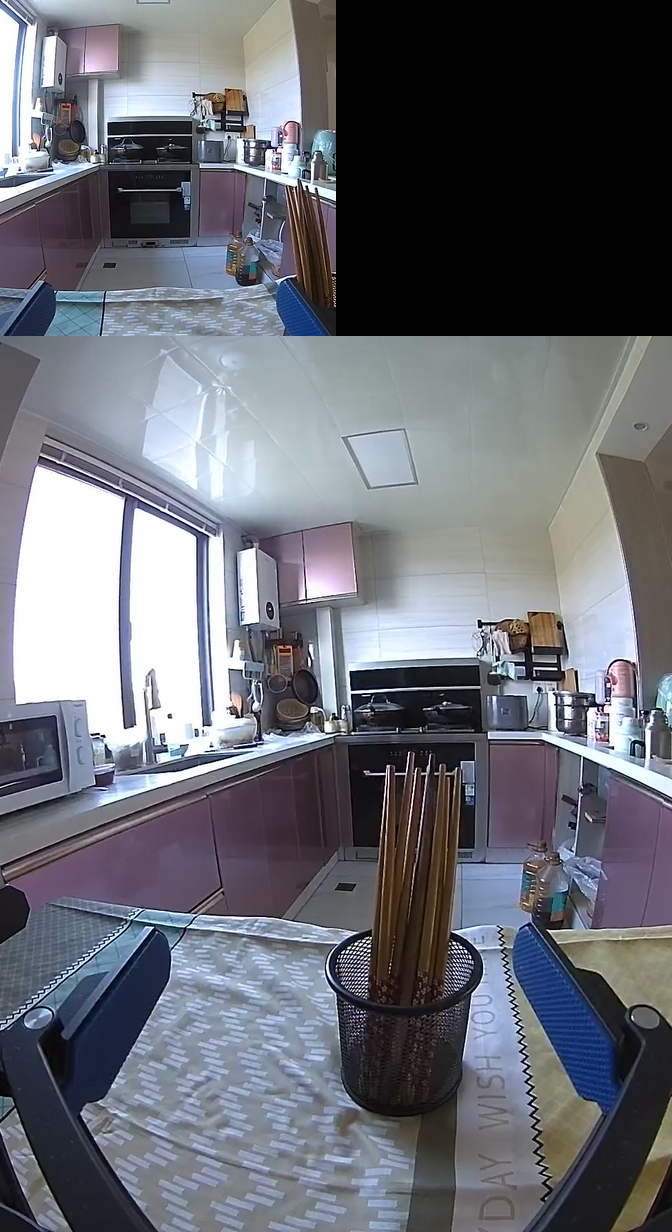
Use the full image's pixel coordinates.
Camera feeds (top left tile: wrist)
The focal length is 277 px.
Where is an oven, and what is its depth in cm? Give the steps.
Pixel: (150, 205)
Edge pixels: (103, 205), (197, 204)
Size in pixels = √((197 − 103)² + (205 − 204)²) = 94 px
Real size ≈ 86.3 cm
Distance = focal length × real size / size in pixels = 277 × 86.3 / 94 = 254.3 cm
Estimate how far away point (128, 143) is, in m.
2.653
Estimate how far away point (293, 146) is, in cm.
179.2
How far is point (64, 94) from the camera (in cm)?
272.0
